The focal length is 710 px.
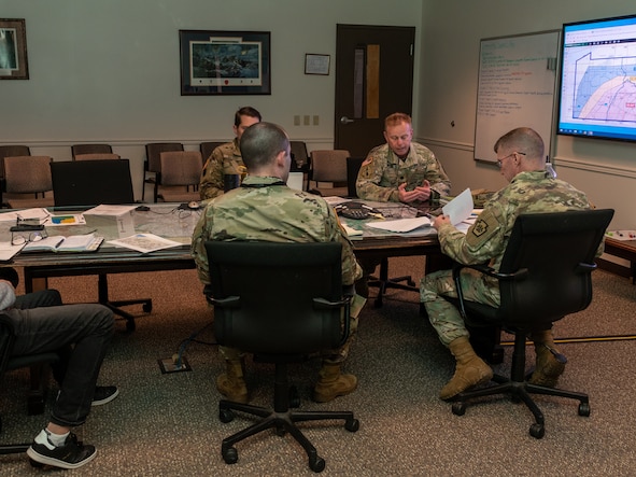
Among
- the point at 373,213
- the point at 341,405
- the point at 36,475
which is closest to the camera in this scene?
the point at 36,475

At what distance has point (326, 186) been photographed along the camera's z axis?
24.0ft

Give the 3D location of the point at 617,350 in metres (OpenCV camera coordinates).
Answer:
(1.52, 0.57, 3.69)

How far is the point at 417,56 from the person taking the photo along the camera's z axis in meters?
7.78

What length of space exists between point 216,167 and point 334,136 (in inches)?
139

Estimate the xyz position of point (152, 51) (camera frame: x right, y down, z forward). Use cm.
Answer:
(-162, -183, 692)

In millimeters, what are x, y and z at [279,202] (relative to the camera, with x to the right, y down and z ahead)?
(-135, -123, 2473)

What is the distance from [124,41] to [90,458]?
5.18 metres

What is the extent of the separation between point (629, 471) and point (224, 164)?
8.82ft

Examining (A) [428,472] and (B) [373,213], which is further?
(B) [373,213]

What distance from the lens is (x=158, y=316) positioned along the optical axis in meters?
4.14

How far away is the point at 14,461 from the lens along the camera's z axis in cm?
251

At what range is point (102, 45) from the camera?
678cm

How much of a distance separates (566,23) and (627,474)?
3812mm

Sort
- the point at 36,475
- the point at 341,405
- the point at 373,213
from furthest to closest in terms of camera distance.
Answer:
the point at 373,213 → the point at 341,405 → the point at 36,475

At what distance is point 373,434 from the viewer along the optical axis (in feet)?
9.10

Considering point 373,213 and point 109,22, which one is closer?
point 373,213

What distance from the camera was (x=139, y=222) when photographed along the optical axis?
3.46 m

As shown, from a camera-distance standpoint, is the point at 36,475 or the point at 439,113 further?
the point at 439,113

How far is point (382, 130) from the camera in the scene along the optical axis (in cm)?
777

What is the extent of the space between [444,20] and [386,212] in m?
4.15

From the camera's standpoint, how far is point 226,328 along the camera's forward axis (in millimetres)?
2464

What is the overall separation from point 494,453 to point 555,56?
12.6 feet
